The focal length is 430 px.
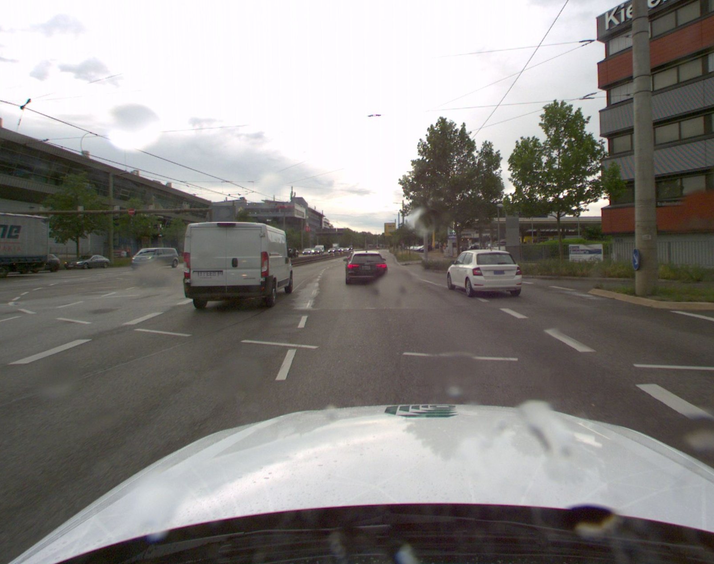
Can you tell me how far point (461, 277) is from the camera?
1385 cm

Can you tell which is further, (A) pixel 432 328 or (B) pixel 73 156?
(B) pixel 73 156

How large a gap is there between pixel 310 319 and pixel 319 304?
247 cm

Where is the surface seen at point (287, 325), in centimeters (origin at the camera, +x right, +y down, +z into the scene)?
(-133, 85, 918)

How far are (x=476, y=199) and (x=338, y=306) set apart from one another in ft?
59.3

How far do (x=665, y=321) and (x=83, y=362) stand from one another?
9972 mm

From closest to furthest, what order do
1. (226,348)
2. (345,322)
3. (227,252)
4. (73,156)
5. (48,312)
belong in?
(226,348) < (345,322) < (227,252) < (48,312) < (73,156)

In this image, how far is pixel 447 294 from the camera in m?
13.7

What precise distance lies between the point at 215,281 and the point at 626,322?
8875 mm

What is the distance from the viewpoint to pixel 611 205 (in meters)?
32.0

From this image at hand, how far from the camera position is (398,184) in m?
31.2

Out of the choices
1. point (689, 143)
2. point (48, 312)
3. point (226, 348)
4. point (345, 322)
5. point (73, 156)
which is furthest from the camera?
point (73, 156)

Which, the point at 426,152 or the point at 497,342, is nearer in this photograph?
the point at 497,342

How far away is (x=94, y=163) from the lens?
2871 inches

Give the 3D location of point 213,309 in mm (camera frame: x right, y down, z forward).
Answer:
(-3614, 657, 11970)

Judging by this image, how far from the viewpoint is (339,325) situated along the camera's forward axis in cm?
895

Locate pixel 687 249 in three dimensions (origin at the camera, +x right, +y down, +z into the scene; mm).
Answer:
(22992, -2150, 27199)

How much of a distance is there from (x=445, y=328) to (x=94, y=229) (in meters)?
52.4

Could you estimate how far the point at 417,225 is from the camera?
6124 cm

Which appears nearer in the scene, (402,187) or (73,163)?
(402,187)

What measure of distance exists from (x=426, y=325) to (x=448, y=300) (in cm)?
392

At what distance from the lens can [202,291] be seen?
10.9m

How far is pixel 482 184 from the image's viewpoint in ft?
102
